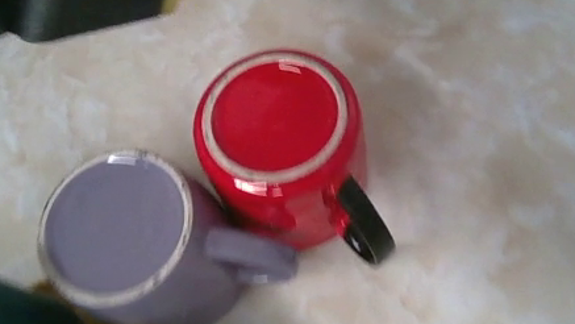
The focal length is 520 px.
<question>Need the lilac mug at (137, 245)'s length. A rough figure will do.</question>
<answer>Around 11 cm long.</answer>
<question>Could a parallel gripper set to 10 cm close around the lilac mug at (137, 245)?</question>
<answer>yes</answer>
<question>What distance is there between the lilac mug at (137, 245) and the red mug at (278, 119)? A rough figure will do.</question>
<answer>They're about 9 cm apart.</answer>
